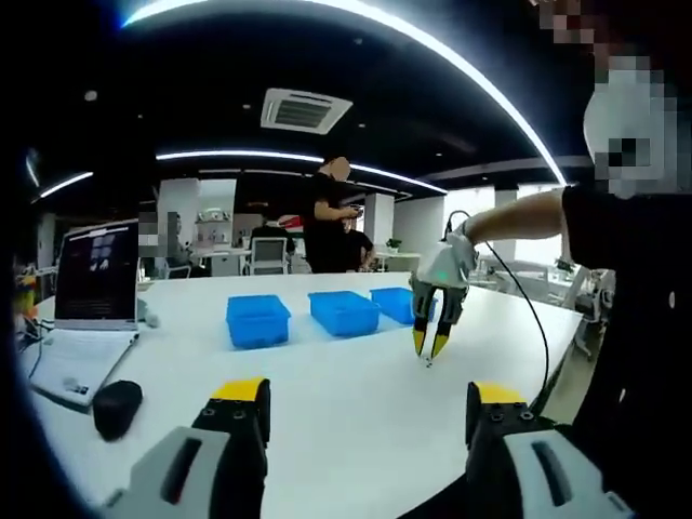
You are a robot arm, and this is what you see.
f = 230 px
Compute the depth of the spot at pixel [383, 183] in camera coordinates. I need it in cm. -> 490.1
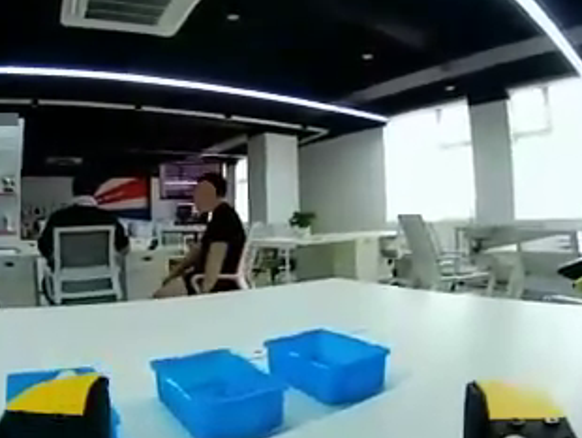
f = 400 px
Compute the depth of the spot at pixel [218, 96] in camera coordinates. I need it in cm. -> 464.6
